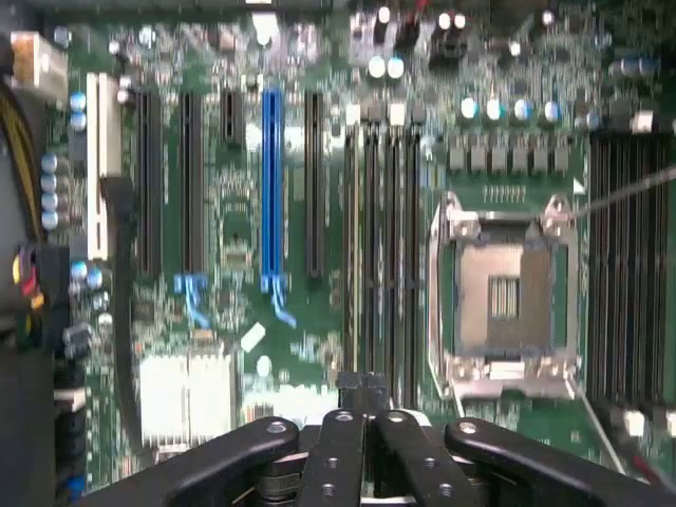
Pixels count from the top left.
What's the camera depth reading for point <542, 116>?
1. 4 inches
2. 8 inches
2. 8 inches
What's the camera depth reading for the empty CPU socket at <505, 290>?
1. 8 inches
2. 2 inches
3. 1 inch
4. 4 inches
1. 8 inches
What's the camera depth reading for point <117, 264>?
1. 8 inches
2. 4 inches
1. 8 inches
